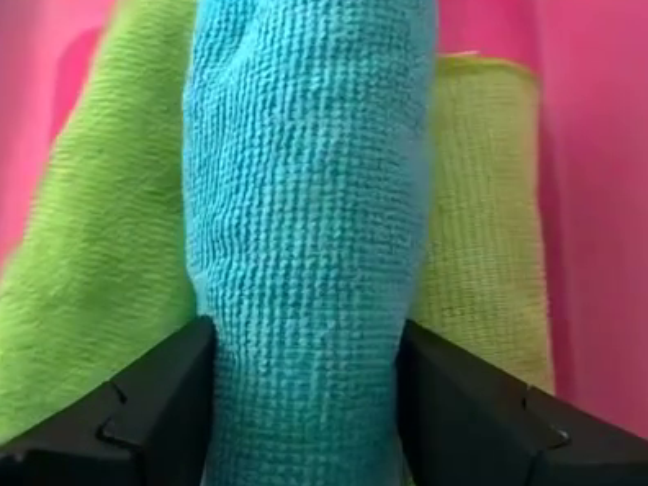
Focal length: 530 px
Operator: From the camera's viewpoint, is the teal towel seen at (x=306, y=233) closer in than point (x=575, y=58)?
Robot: yes
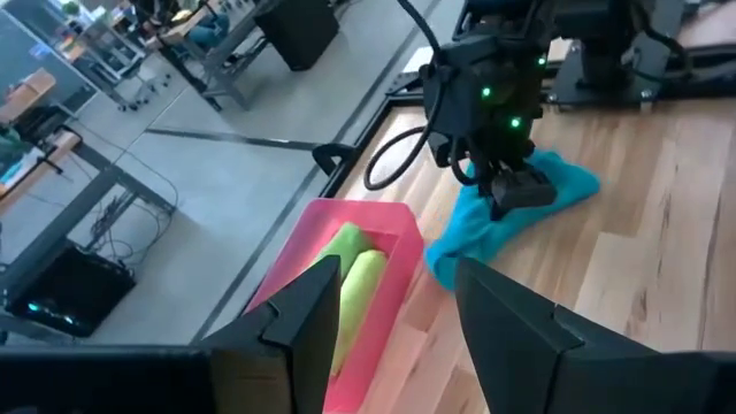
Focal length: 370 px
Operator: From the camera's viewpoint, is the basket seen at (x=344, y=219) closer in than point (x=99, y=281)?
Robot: yes
